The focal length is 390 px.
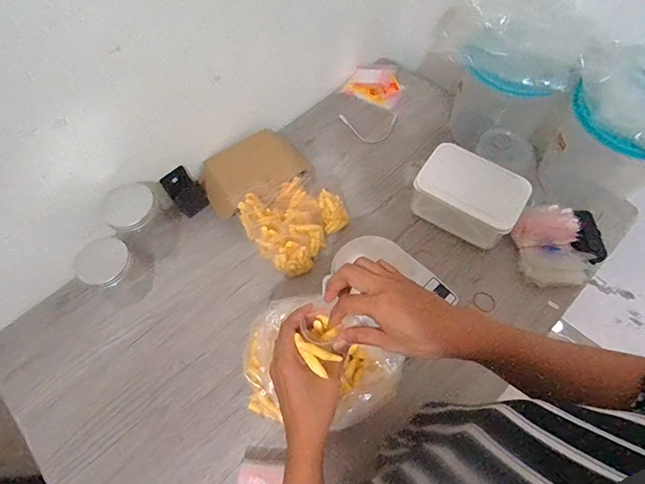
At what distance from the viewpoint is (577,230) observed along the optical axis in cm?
72.2

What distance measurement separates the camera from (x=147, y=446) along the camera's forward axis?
60.4cm

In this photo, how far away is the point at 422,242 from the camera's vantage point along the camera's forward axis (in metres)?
0.767

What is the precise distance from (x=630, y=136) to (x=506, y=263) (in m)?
0.277

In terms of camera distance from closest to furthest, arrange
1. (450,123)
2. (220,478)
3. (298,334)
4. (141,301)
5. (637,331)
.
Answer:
(298,334)
(220,478)
(141,301)
(450,123)
(637,331)

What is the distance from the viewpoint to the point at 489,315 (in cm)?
70.0

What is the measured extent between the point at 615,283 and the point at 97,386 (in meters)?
1.287

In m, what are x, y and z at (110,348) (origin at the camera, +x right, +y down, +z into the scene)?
(-0.370, 0.185, 0.675)

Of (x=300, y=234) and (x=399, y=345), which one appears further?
(x=300, y=234)

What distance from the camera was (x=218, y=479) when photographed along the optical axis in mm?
592

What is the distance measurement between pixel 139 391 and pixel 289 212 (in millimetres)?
396

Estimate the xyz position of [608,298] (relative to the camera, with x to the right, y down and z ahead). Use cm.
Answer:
(84.1, 16.6, 114.1)

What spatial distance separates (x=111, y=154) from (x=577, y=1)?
0.889 metres

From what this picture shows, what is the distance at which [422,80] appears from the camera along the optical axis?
3.001 ft

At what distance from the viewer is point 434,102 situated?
2.970 feet

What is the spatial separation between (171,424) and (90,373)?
0.169 m

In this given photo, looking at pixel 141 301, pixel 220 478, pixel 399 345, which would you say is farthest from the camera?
pixel 141 301

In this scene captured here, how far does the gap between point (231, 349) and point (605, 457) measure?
1.722 ft

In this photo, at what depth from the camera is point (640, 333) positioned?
1.148m

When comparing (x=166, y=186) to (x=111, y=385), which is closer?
(x=111, y=385)

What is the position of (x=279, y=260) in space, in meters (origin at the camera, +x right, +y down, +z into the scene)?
(-0.077, 0.032, 0.681)

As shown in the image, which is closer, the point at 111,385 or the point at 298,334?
the point at 298,334

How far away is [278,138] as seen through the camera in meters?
0.878
